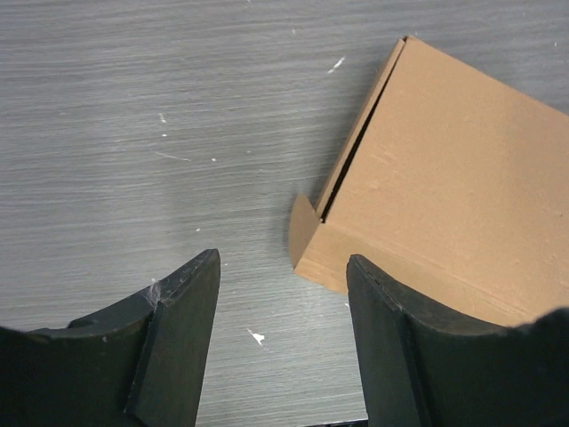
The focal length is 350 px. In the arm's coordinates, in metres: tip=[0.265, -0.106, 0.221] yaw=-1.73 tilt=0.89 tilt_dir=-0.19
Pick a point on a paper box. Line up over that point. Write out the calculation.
Paper box: pixel (447, 186)
Spot straight below the gripper: (273, 233)
Offset right in the image ≈ 0.146 m
Offset up in the image ≈ 0.045 m
Image right, in the arm's axes = (cos(yaw), sin(yaw)) = (cos(-1.73), sin(-1.73)) = (-0.159, -0.987)
Image up, in the arm's axes = (-sin(yaw), cos(yaw)) = (0.987, -0.159)
Move = offset right × image right + offset up × image up = 0.146 × (-0.159, -0.987) + 0.045 × (0.987, -0.159) = (0.021, -0.151) m
Goal = tip + move = (0.265, -0.106) + (0.021, -0.151) = (0.286, -0.257) m
Length of the move = √(0.021² + (-0.151)²) = 0.152 m
Lined up already (within 0.02 m)? 0.152 ≥ 0.02, so no
